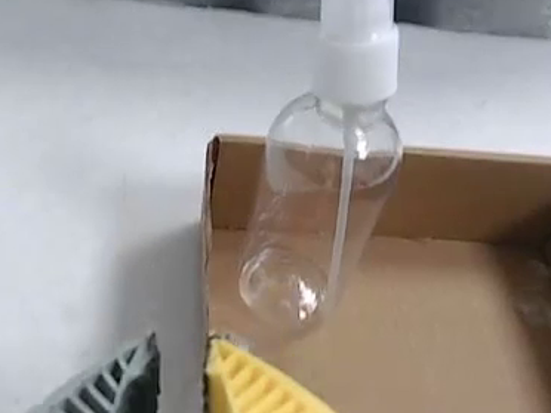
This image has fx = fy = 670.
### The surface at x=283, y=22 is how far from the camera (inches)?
16.0 inches.

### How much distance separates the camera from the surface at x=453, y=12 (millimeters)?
458 millimeters.

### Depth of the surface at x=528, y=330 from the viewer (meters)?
0.295 meters.

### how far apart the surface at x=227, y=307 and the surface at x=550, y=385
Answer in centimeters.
13.2 centimeters.

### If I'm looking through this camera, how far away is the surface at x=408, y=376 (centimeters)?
27.1 centimeters.

